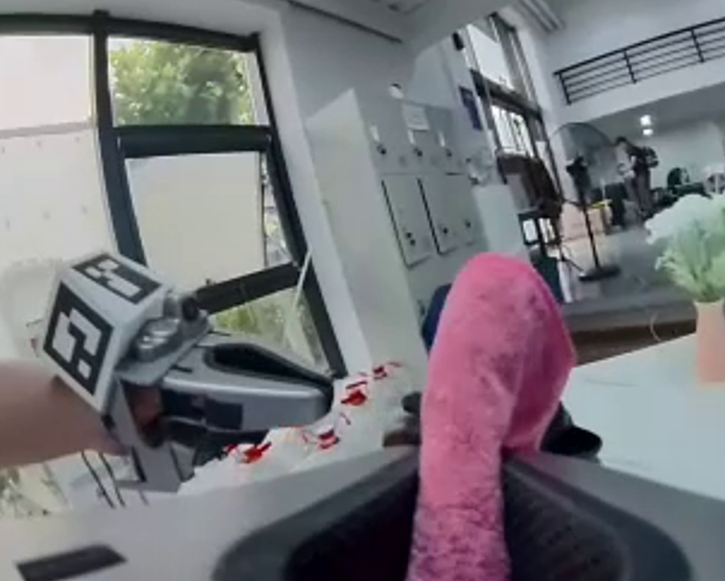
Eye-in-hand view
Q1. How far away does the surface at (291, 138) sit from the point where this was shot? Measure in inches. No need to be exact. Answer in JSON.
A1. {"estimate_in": 80}

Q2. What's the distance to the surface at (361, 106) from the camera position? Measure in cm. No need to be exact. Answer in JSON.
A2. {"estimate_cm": 164}

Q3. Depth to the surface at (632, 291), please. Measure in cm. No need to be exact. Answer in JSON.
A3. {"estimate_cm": 223}

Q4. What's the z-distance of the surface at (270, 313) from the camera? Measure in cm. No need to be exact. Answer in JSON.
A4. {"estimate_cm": 228}

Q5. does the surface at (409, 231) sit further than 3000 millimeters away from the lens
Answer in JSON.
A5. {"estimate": false}

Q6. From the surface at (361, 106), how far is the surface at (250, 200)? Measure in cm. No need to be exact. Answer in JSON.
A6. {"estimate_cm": 95}

